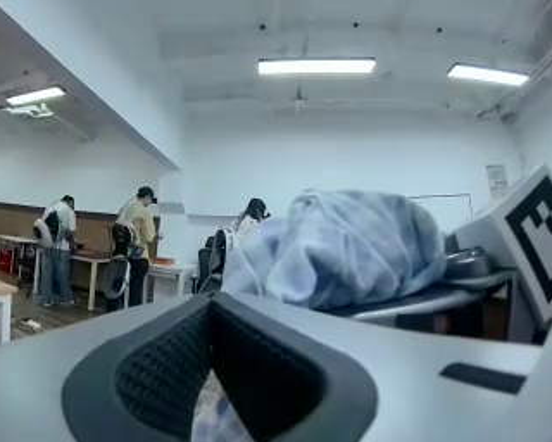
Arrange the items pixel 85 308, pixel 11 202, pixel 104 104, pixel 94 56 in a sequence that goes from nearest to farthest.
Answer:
pixel 94 56 → pixel 104 104 → pixel 85 308 → pixel 11 202

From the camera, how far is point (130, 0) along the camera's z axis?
5.069ft

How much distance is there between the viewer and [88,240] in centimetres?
334.2

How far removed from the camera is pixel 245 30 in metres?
2.345

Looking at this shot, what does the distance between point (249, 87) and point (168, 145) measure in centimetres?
136.5

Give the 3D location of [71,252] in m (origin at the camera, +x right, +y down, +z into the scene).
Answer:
(-2.574, 0.524, 2.714)

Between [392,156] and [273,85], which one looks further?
[392,156]

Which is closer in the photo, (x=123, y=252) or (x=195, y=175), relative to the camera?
(x=123, y=252)

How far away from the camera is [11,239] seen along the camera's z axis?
9.555ft

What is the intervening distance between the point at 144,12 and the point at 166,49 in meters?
0.543

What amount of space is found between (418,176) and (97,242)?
4819mm

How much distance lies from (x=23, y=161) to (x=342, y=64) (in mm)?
5376

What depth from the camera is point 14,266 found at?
314.4 cm

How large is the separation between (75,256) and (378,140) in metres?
4.458

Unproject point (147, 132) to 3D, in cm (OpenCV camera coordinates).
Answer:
(-126.9, -87.8, 226.6)

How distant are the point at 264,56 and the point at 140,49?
1.368 metres

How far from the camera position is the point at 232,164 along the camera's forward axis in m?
3.494

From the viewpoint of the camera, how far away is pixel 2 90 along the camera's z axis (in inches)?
88.88

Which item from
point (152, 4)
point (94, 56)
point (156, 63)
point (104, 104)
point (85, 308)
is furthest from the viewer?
point (85, 308)

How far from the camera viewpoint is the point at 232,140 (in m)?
3.510

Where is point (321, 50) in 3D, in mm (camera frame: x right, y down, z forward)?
(617, -1915, 2653)

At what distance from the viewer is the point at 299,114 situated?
3.598m

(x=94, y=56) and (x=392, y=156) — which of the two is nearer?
(x=94, y=56)
